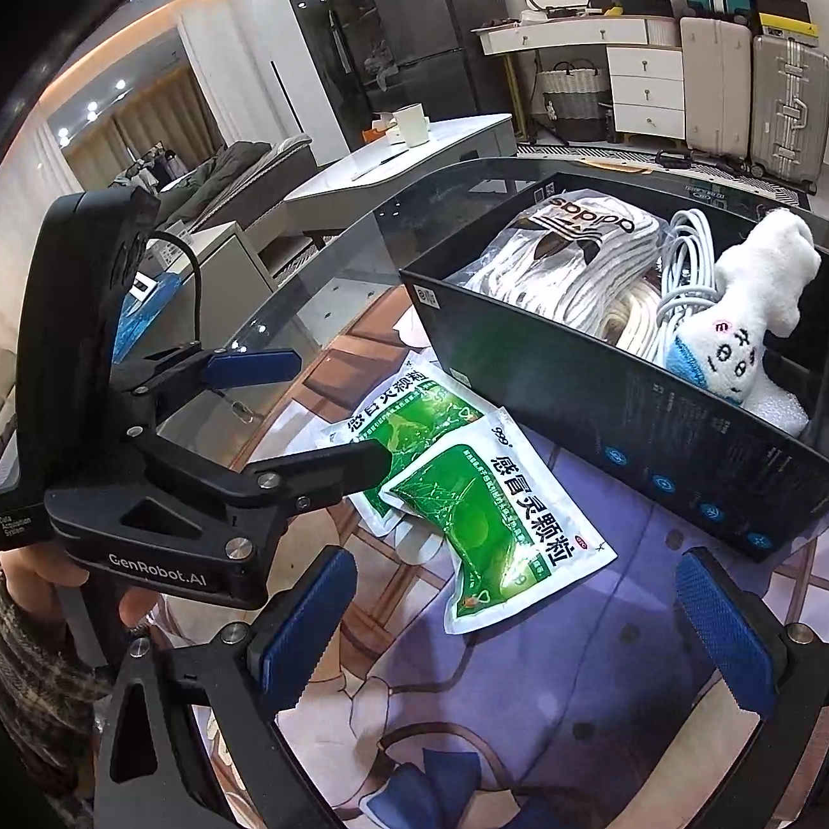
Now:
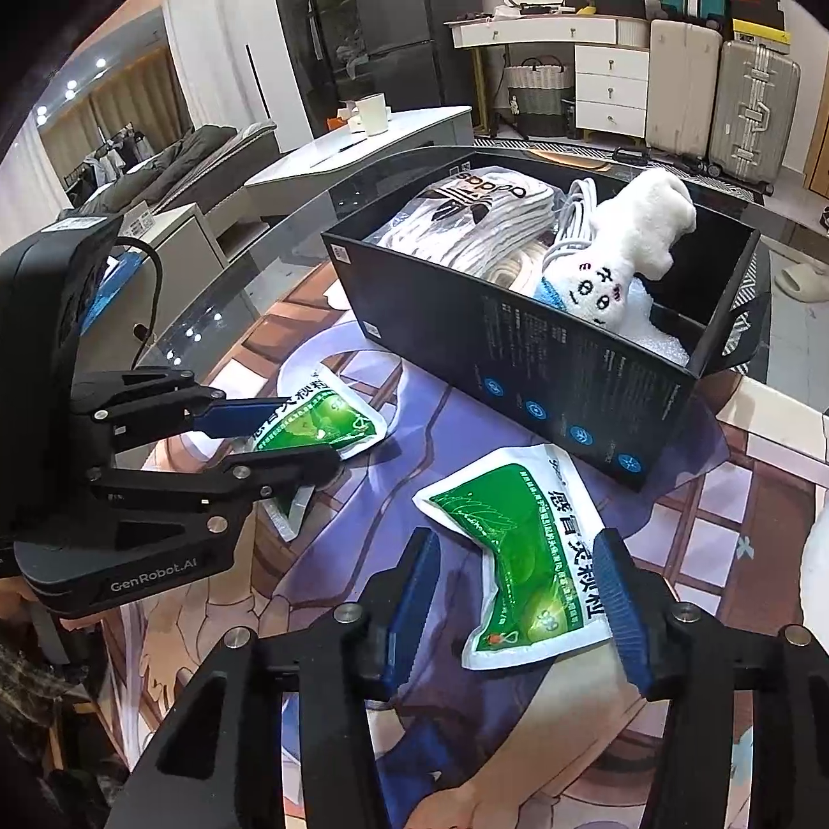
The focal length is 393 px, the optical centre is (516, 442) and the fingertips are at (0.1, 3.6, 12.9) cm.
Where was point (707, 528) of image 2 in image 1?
[818, 594]
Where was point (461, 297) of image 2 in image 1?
[585, 361]
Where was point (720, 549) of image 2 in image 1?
out of view
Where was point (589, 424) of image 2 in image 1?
[723, 503]
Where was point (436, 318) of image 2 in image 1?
[546, 377]
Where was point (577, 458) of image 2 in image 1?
[702, 530]
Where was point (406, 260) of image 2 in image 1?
[513, 312]
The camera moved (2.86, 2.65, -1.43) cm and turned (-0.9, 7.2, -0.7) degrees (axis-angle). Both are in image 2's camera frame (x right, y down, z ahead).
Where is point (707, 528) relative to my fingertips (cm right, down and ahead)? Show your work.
Match in image 1: (818, 594)
Lens distortion: too large to triangulate
Estimated depth ≈ 14.7 cm
Right of the camera ≈ 7.9 cm
Down from the camera ≈ 3.6 cm
From the fingertips = (right, down, depth) - fingertips = (7.9, 3.6, 14.7) - (0.1, 3.6, 12.9) = (7.8, 0.0, 1.8) cm
Is that point where the fingertips would close? no
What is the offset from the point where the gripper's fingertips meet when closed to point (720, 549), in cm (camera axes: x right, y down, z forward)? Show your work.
Match in image 1: out of view, so can't triangulate
Estimated depth ≈ 14.1 cm
Right of the camera ≈ 8.3 cm
Down from the camera ≈ 4.4 cm
From the fingertips = (right, down, depth) - fingertips = (8.3, 4.4, 14.1) - (0.1, 3.6, 12.9) = (8.2, 0.8, 1.2) cm
Is that point where the fingertips would close? no
